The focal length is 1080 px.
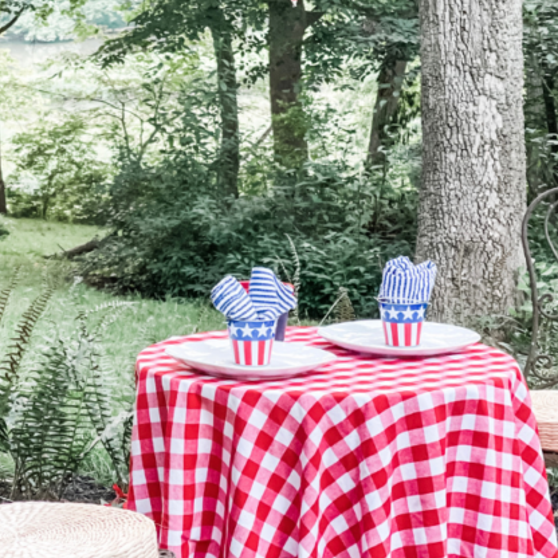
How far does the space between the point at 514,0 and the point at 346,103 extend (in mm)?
1543

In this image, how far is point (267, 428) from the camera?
194 cm

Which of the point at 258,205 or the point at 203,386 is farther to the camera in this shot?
the point at 258,205

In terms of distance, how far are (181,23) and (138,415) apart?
3.75m

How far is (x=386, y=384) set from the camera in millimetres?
2008

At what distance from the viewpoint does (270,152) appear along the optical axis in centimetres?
554

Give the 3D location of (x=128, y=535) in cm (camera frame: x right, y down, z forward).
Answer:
(-27, 45, 191)

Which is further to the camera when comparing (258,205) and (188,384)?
(258,205)

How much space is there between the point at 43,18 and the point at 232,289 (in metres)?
3.80

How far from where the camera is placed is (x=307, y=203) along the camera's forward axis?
5.47 meters

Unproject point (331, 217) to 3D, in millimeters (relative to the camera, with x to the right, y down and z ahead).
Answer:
(265, -307, 5470)

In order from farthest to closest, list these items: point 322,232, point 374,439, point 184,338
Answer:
point 322,232 → point 184,338 → point 374,439

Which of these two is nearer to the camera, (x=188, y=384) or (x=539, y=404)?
(x=188, y=384)

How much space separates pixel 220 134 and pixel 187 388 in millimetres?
3635

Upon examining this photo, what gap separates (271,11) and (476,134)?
5.94ft

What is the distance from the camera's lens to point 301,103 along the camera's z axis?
5553mm

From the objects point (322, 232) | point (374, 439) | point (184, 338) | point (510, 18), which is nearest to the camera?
point (374, 439)

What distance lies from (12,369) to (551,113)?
326 cm

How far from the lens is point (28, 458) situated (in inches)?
139

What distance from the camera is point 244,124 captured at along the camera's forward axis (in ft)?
18.2

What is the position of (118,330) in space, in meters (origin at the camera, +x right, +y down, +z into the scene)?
(-0.76, 0.25, 5.11)

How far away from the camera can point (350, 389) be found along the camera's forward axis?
1964mm

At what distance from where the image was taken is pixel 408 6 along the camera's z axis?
5.51 metres
